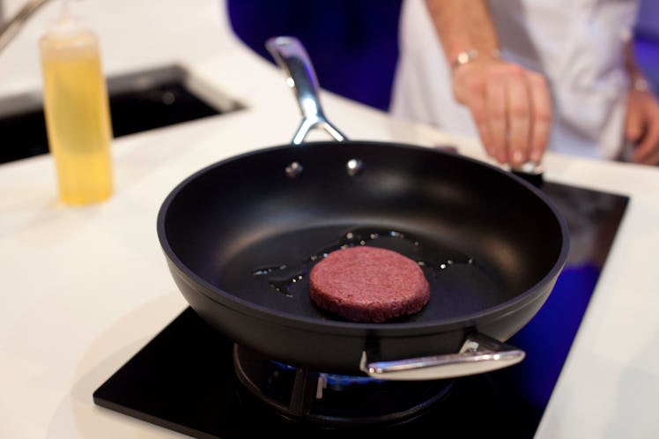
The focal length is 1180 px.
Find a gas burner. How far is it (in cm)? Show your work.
Pixel: (334, 394)
Endpoints: (237, 376), (443, 399)
Apparent size = sqrt((443 - 237)^2 + (399 - 376)^2) = 207 px
Actual size: about 14.7 cm
Depth = focal length * actual size / apparent size = 1180 * 14.7 / 207 = 83.8 cm
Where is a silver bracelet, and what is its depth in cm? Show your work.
Pixel: (471, 57)
Endpoints: (451, 64), (499, 51)
Apparent size = sqrt((499 - 451)^2 + (64 - 51)^2) = 50 px
Actual size: about 5.7 cm
Depth = focal length * actual size / apparent size = 1180 * 5.7 / 50 = 134.5 cm
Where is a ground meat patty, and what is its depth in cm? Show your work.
Pixel: (368, 284)
Endpoints: (309, 279), (429, 289)
Apparent size = sqrt((429 - 309)^2 + (289 - 279)^2) = 120 px
Actual size: about 9.0 cm
Depth = focal length * actual size / apparent size = 1180 * 9.0 / 120 = 88.5 cm
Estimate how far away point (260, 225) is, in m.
1.02
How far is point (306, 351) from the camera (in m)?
0.76
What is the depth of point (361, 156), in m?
1.05
